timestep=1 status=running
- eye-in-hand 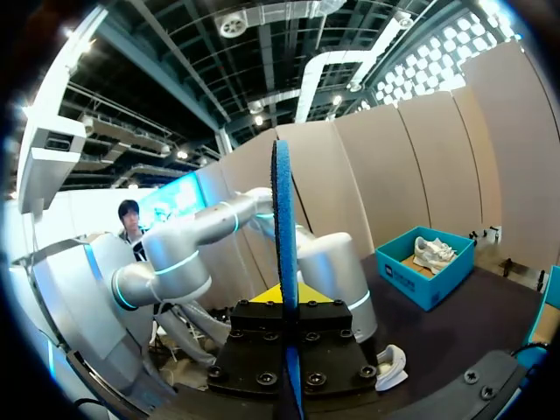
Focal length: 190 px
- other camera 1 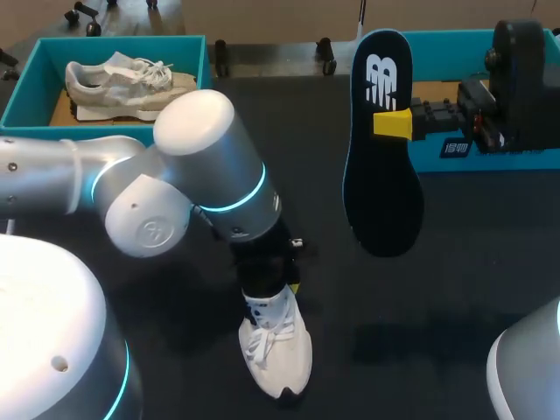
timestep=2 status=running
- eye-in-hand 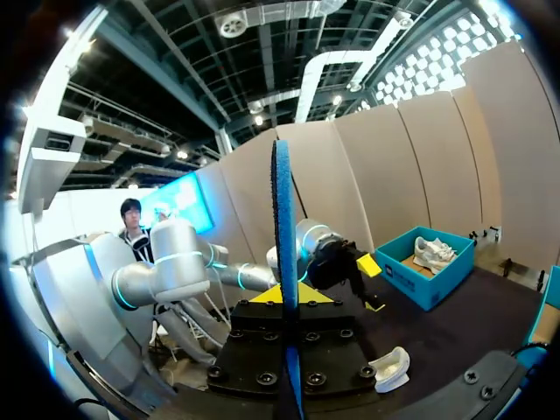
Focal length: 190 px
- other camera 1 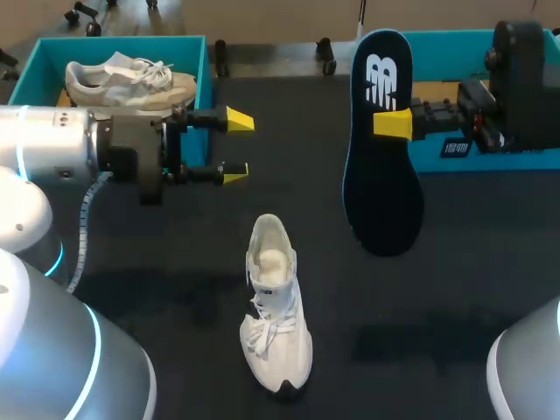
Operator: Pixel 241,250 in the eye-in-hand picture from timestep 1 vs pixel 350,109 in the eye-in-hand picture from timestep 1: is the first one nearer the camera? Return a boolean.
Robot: true
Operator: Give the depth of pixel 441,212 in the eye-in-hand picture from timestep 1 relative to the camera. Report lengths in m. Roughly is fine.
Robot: 1.6
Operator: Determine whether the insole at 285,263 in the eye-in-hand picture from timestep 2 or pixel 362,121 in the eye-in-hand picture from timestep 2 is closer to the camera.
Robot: insole at 285,263 in the eye-in-hand picture from timestep 2
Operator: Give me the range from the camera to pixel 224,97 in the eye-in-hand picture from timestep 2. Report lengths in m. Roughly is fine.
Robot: 4.5
